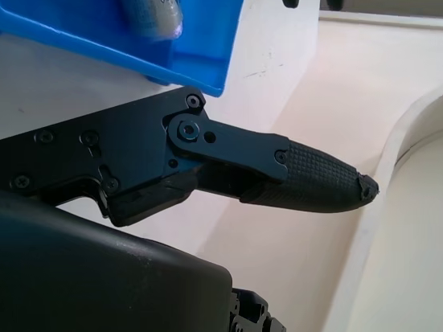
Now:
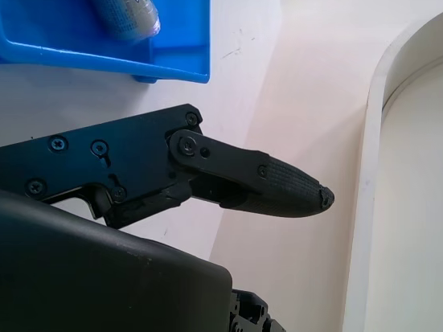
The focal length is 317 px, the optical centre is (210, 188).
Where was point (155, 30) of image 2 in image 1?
[176, 34]
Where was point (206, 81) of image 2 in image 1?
[218, 95]
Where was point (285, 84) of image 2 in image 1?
[305, 115]
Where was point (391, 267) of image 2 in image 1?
[372, 323]
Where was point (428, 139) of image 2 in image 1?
[437, 201]
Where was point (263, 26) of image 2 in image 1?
[294, 54]
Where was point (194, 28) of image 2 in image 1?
[218, 41]
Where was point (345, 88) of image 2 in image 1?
[364, 132]
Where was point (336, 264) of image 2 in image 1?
[317, 306]
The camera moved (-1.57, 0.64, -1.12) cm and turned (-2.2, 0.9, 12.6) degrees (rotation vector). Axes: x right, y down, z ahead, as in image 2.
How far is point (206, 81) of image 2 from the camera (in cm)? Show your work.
Match in image 1: (218, 95)
Lens distortion: small
Corrected for the turn = (218, 95) rotated by (2.2, -0.9, -12.6) degrees = (191, 83)
Shift in x = 191 - 206 = -15 px
Pixels from centre = 191 - 210 = -19 px
Depth = (focal length · move right - pixels from centre · move ahead) / shift = (317 · (-1.57) - (-19) · (-1.12)) / (-15) = (-497.69 - 21.28) / (-15) = -518.97 / (-15) = 34.6 cm
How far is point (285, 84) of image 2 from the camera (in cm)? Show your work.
Match in image 1: (305, 115)
Lens distortion: small
Corrected for the turn = (305, 115) rotated by (2.2, -0.9, -12.6) degrees = (281, 84)
Shift in x = 281 - 285 = -4 px, too small to triangulate
Depth ≈ 106.4 cm
